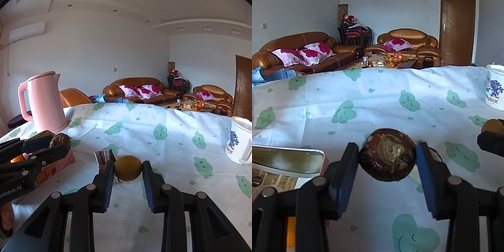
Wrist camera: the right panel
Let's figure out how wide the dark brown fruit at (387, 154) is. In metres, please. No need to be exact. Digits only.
0.04
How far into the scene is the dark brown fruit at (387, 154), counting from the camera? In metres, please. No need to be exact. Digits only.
0.11
